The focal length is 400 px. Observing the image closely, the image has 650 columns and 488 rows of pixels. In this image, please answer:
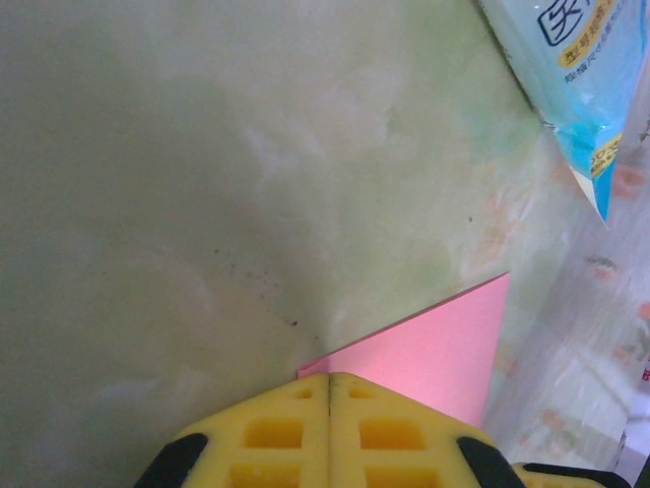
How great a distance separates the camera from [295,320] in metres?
0.08

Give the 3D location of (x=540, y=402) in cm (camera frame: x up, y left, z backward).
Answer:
(-9.0, -12.3, -22.5)

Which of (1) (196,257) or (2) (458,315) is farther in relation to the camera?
(2) (458,315)

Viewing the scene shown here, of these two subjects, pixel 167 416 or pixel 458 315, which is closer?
pixel 167 416

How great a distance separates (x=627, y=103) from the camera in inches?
4.54

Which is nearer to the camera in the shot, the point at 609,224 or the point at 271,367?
the point at 271,367

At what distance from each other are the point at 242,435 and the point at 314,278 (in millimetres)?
32

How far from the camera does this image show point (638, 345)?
1.403 feet

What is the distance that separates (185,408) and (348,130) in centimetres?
6.0

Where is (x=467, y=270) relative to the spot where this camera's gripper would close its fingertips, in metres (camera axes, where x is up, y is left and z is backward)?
(0.021, -0.044, -0.031)

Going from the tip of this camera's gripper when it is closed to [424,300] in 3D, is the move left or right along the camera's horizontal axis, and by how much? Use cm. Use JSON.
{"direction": "right", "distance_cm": 2.7}

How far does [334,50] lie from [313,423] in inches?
2.58

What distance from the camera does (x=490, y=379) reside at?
0.16 m

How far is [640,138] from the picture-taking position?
0.22 metres

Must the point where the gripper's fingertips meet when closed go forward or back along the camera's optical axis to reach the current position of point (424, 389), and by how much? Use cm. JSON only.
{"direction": "forward", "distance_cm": 3.3}

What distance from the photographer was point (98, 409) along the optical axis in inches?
2.37

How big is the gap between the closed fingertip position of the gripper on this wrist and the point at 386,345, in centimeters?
1.9

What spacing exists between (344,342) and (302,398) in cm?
1.9

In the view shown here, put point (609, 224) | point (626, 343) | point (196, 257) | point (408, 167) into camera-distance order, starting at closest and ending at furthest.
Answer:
point (196, 257) → point (408, 167) → point (609, 224) → point (626, 343)

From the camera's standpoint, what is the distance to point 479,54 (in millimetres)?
100

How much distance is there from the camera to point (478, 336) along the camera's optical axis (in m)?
0.14

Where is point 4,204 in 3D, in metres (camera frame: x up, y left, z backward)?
(0.005, 0.038, -0.047)

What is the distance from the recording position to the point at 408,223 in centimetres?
9.9

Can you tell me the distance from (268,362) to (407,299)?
44mm

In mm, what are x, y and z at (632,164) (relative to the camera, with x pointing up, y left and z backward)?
(45, -172, -222)

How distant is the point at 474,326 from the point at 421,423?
81 mm

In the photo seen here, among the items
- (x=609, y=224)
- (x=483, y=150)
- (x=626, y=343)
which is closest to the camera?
(x=483, y=150)
